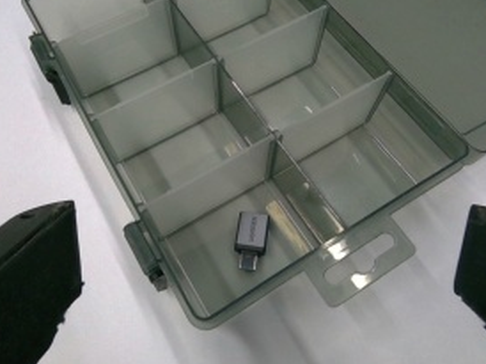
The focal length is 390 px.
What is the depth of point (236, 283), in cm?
17.7
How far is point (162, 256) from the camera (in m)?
0.14
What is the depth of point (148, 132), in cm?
19.4
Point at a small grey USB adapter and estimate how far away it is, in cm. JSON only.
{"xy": [250, 240], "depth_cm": 17.8}
